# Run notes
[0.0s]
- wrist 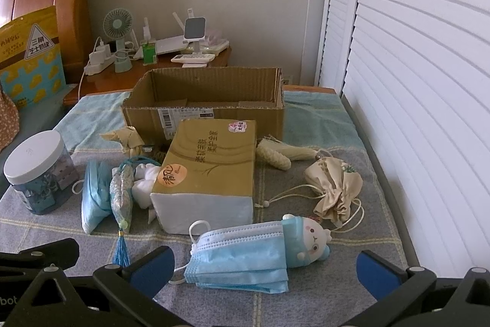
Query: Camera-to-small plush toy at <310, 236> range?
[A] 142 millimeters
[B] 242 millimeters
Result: B
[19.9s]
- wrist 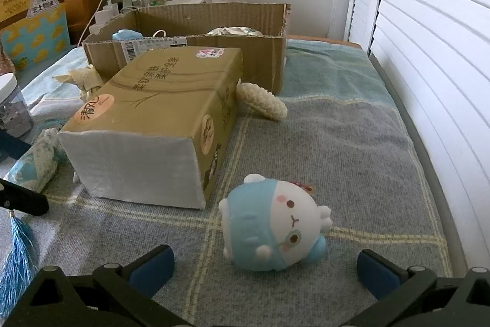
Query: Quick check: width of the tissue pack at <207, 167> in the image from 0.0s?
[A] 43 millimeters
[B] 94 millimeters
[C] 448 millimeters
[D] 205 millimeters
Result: B
